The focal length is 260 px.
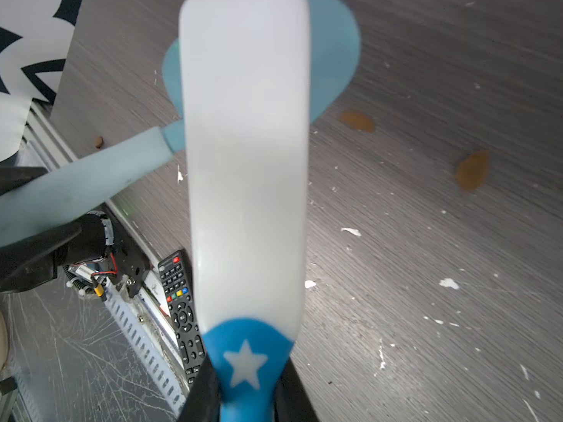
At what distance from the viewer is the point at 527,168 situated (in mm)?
188

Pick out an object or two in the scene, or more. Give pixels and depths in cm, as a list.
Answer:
- white brush (246, 138): 6.8 cm

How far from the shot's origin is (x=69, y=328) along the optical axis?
0.401 metres

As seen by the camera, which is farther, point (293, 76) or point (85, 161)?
point (85, 161)

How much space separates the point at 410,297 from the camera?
8.50 inches

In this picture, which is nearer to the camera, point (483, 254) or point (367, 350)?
point (483, 254)

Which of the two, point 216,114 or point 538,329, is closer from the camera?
point 216,114

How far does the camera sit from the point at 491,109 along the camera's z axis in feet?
0.633

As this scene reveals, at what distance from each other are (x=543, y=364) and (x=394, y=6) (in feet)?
0.831

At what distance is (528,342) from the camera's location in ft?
0.626

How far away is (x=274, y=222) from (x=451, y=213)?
18.0cm

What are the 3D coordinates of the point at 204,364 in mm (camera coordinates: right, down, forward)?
(-22, 41, 72)

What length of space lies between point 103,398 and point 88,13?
0.559 metres

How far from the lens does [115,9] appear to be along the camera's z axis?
0.342 meters

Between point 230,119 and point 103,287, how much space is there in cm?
40.9

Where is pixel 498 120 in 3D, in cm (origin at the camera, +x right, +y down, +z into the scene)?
(14.3, -5.6, 19.2)

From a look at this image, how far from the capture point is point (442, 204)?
0.205 m

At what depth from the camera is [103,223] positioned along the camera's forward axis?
1.100 feet
